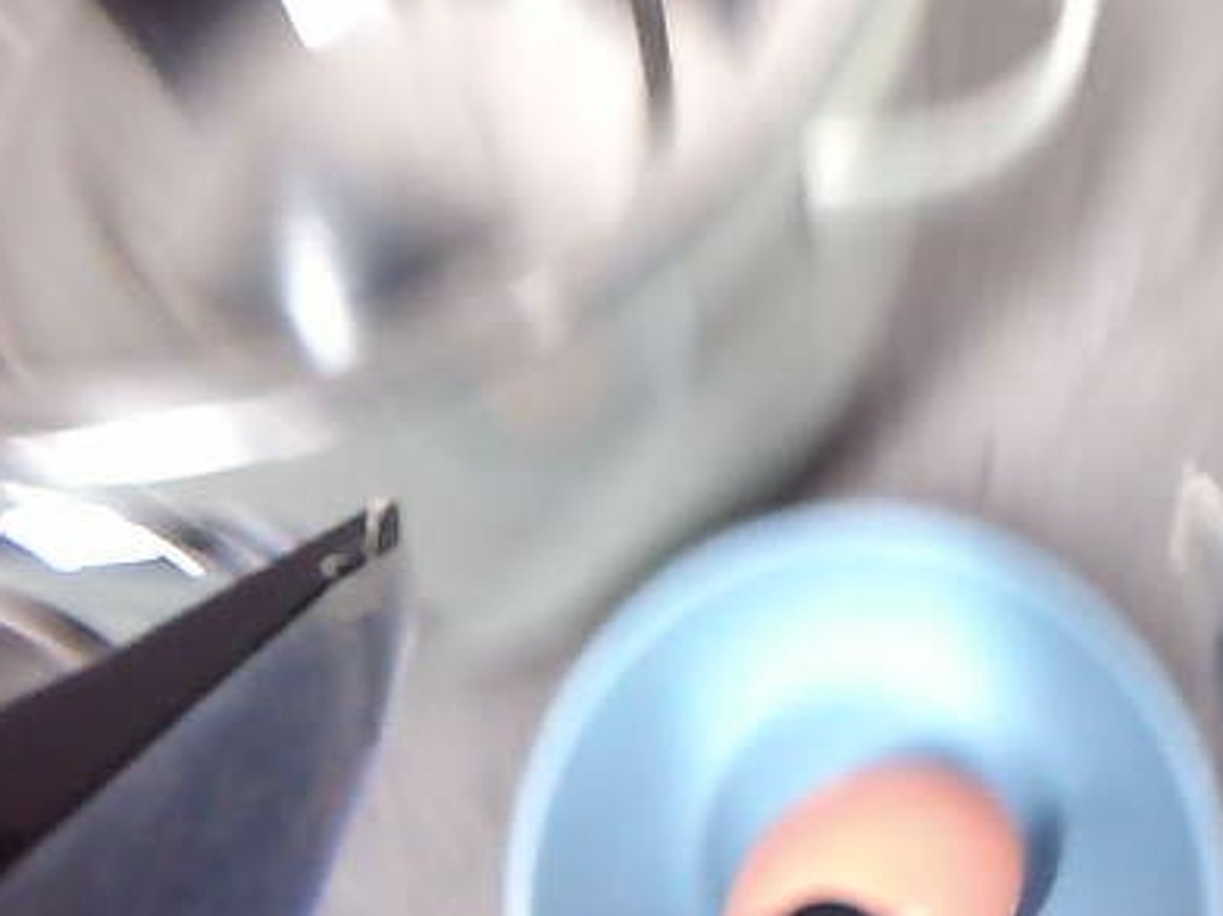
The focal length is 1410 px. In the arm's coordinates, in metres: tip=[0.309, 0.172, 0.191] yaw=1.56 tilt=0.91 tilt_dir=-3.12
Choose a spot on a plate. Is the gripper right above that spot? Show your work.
Plate: at (1096, 773)
Where the gripper would land: (821, 821)
Offset right in the image ~ 0.053 m
Offset up in the image ~ 0.011 m
Image right, in the arm's axes = (cos(yaw), sin(yaw)) = (cos(1.56), sin(1.56)) = (0.011, 1.000)
Image up, in the arm's axes = (-sin(yaw), cos(yaw)) = (-1.000, 0.011)
Move = offset right * image right + offset up * image up = 0.053 * (0.011, 1.000) + 0.011 * (-1.000, 0.011) = (-0.010, 0.053) m
New position = tip + move = (0.309, 0.172) + (-0.010, 0.053) = (0.299, 0.225) m
Length of the move = sqrt((-0.010)**2 + 0.053**2) = 0.054 m
Lined up (within 0.02 m)? 0.054 >= 0.02, so no
